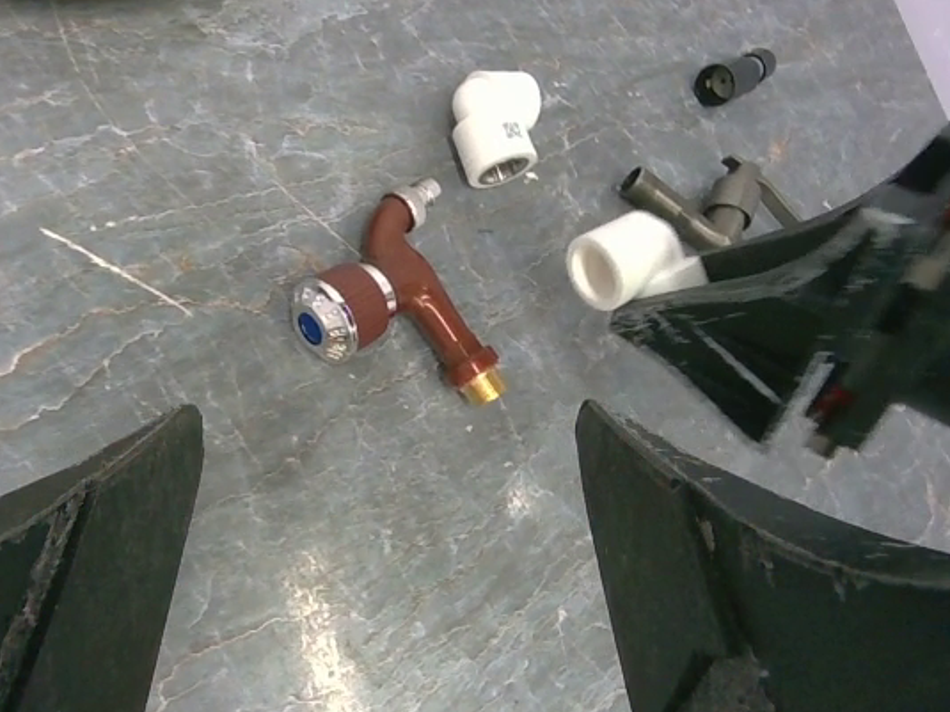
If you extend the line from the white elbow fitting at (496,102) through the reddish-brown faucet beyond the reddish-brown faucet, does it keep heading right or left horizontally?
Left.
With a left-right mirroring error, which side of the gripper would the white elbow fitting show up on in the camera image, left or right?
Left.
